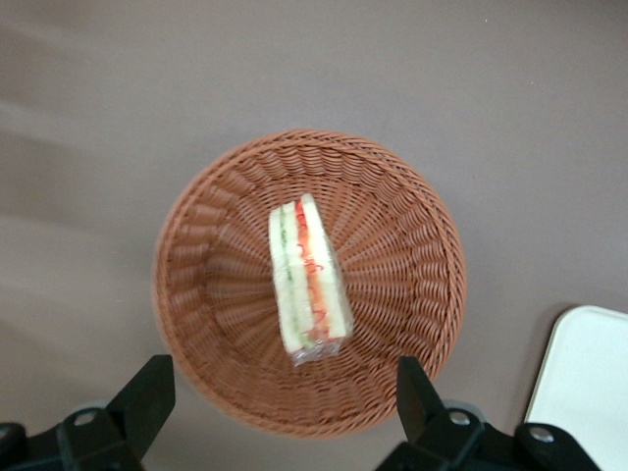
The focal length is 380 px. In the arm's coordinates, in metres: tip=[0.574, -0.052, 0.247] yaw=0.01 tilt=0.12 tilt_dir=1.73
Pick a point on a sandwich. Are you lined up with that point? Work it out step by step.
Sandwich: pixel (308, 284)
Spot straight below the gripper: (303, 300)
Offset right in the picture: about 0.004 m
Offset up in the picture: about 0.011 m
Picture right, in the arm's axes = (cos(yaw), sin(yaw)) = (cos(0.01), sin(0.01)) = (1.000, 0.010)
Picture up, in the arm's axes = (-sin(yaw), cos(yaw)) = (-0.010, 1.000)
Move = offset right * picture right + offset up * picture up = 0.004 * (1.000, 0.010) + 0.011 * (-0.010, 1.000) = (0.004, 0.011) m
Target = tip + move = (0.574, -0.052) + (0.004, 0.011) = (0.578, -0.041) m
Length of the move = sqrt(0.004^2 + 0.011^2) = 0.012 m
Lined up (within 0.02 m)? 0.012 < 0.02, so yes
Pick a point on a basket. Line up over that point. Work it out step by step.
Basket: pixel (217, 294)
Spot straight below the gripper: (303, 300)
Offset right in the picture: about -0.095 m
Offset up in the picture: about -0.014 m
Picture right, in the arm's axes = (cos(yaw), sin(yaw)) = (cos(0.01), sin(0.01)) = (1.000, 0.010)
Picture up, in the arm's axes = (-sin(yaw), cos(yaw)) = (-0.010, 1.000)
Move = offset right * picture right + offset up * picture up = -0.095 * (1.000, 0.010) + (-0.014) * (-0.010, 1.000) = (-0.095, -0.015) m
Target = tip + move = (0.574, -0.052) + (-0.095, -0.015) = (0.479, -0.067) m
Length of the move = sqrt((-0.095)^2 + (-0.015)^2) = 0.096 m
Lined up to begin with (within 0.02 m)? 0.096 >= 0.02, so no
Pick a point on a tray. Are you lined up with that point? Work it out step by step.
Tray: pixel (588, 382)
Spot straight below the gripper: (303, 300)
Offset right in the picture: about 0.304 m
Offset up in the picture: about -0.120 m
Picture right, in the arm's axes = (cos(yaw), sin(yaw)) = (cos(0.01), sin(0.01)) = (1.000, 0.010)
Picture up, in the arm's axes = (-sin(yaw), cos(yaw)) = (-0.010, 1.000)
Move = offset right * picture right + offset up * picture up = 0.304 * (1.000, 0.010) + (-0.120) * (-0.010, 1.000) = (0.305, -0.117) m
Target = tip + move = (0.574, -0.052) + (0.305, -0.117) = (0.879, -0.169) m
Length of the move = sqrt(0.305^2 + (-0.117)^2) = 0.327 m
Lined up (within 0.02 m)? 0.327 >= 0.02, so no
